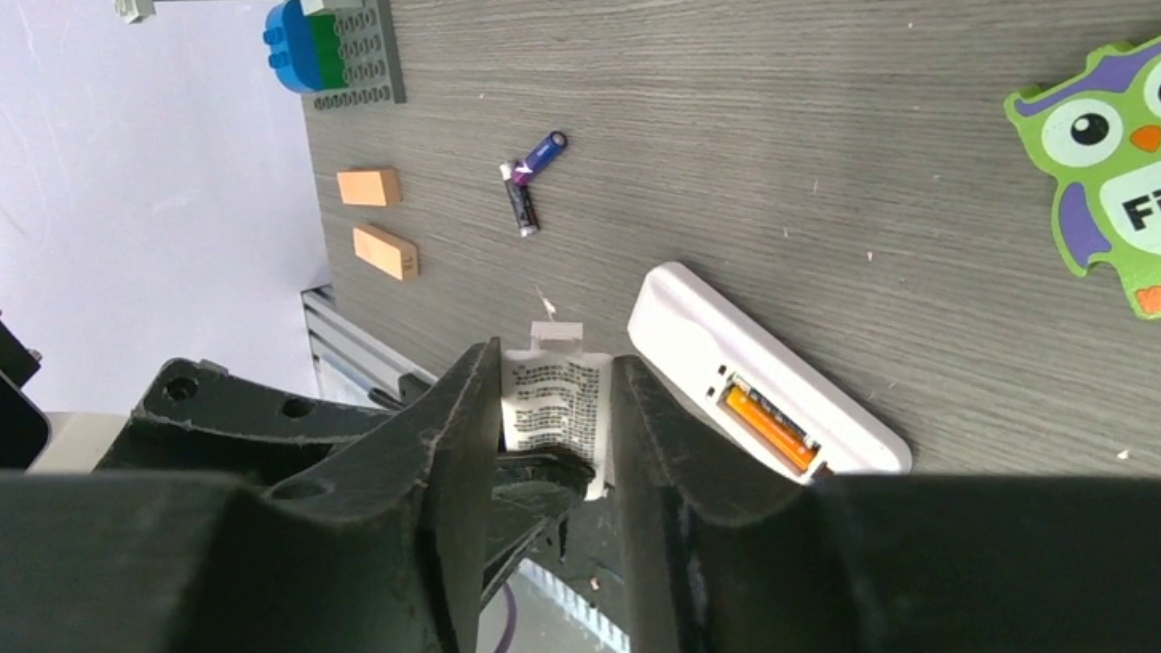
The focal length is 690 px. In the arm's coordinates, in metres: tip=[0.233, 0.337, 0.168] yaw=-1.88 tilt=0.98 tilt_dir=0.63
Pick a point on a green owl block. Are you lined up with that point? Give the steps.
Green owl block: pixel (1131, 133)
Where the gripper would land if lowered vertically: (554, 366)
Offset right in the picture ≈ 0.061 m
Offset up in the picture ≈ 0.045 m
Picture right, in the arm's axes = (cos(yaw), sin(yaw)) = (cos(-1.88), sin(-1.88)) = (-0.304, -0.953)
Picture up, in the arm's axes = (-sin(yaw), cos(yaw)) = (0.953, -0.304)
Move = offset right * picture right + offset up * picture up = 0.061 * (-0.304, -0.953) + 0.045 * (0.953, -0.304) = (0.024, -0.072) m
New position = tip + move = (0.233, 0.337) + (0.024, -0.072) = (0.257, 0.265) m
Length of the move = sqrt(0.024^2 + (-0.072)^2) = 0.076 m
Lined up (within 0.02 m)? 0.076 >= 0.02, so no
